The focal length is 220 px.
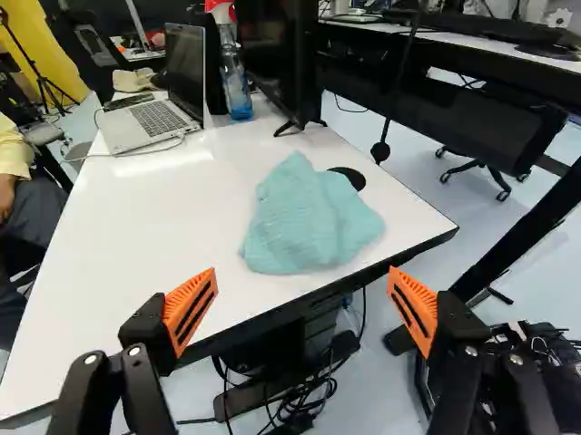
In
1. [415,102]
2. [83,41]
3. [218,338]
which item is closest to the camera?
[218,338]

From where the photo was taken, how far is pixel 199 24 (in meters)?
0.528

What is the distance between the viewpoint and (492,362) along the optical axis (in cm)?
10.0

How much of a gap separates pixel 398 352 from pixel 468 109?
2.820 ft

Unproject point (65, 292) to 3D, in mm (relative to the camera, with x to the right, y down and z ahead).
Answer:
(-285, 81, 258)

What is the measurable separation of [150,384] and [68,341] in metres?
0.224

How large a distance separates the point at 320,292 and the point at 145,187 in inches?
15.25

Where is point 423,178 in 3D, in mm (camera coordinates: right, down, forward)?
(990, -374, 1708)

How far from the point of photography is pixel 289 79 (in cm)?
48.3

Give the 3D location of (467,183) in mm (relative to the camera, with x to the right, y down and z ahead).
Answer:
(1310, -330, 1658)

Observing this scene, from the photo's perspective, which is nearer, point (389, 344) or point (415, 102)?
point (415, 102)

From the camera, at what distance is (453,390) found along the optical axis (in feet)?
0.282

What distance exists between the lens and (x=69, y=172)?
6.266ft

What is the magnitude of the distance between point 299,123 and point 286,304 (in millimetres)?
403

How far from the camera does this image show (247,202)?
14.83 inches

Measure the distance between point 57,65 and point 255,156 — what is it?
468.5cm

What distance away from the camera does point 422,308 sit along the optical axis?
12.7 cm

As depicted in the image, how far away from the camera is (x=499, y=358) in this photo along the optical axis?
0.341 ft

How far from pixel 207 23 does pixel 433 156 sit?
2032mm

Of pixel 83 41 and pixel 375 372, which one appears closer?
pixel 375 372

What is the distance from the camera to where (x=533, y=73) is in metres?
0.275

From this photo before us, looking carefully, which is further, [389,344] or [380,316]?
[380,316]

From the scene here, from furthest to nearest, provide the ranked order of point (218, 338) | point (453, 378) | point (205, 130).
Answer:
point (205, 130)
point (218, 338)
point (453, 378)
